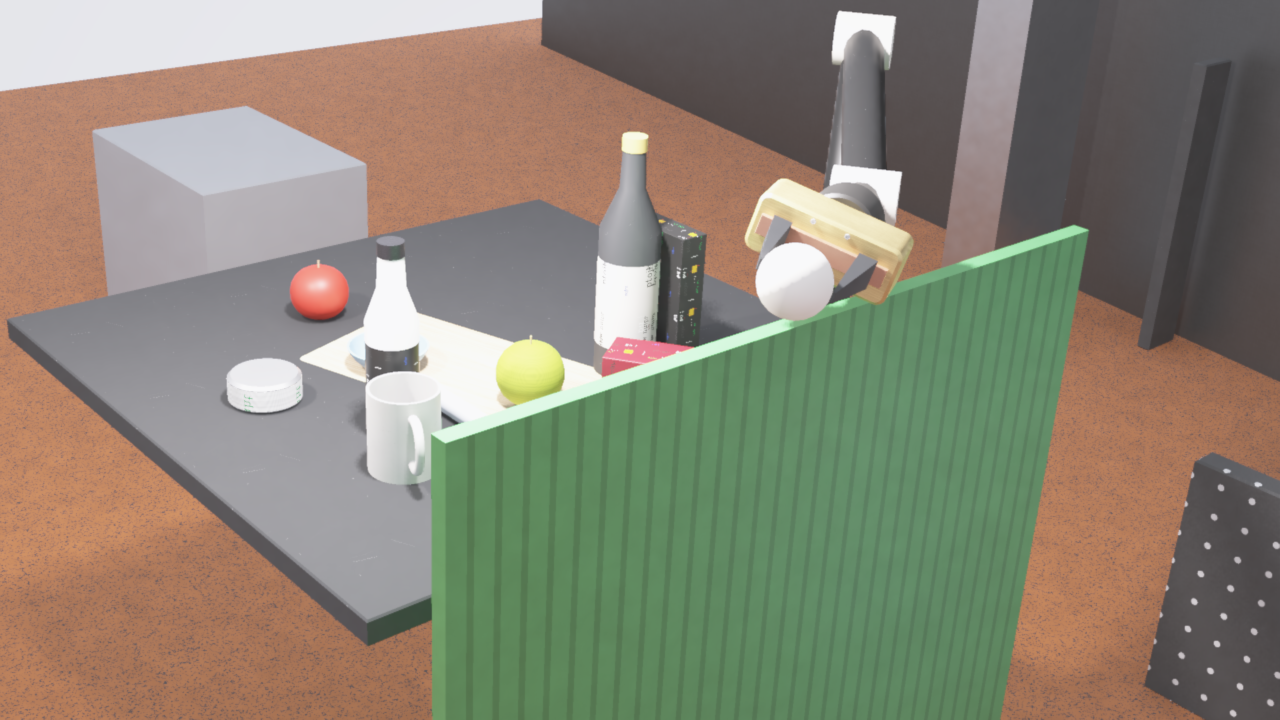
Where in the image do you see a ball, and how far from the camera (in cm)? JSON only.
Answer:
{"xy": [795, 281], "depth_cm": 132.4}

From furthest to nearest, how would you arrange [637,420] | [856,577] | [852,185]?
[856,577], [852,185], [637,420]

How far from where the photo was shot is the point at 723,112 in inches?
236.05

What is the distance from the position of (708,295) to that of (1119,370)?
2.27 metres

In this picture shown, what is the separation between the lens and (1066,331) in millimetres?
1836

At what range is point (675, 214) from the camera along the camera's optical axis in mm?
5090

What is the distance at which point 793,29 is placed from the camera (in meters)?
5.55

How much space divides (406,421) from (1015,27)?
275.0cm

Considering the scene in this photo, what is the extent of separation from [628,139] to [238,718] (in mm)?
1362

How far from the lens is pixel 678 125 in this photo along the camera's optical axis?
601.9cm

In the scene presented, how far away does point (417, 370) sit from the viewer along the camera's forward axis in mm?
1748

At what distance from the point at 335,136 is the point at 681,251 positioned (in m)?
3.98

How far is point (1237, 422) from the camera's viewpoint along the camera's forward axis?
3901 millimetres

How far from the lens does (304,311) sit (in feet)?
6.68

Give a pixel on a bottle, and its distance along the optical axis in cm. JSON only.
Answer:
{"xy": [628, 257], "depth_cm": 187.5}

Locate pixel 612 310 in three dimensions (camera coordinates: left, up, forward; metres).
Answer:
(0.033, 0.060, 1.908)

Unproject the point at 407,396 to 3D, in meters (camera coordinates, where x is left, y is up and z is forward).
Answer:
(0.254, -0.040, 1.722)

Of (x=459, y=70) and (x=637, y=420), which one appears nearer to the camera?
(x=637, y=420)
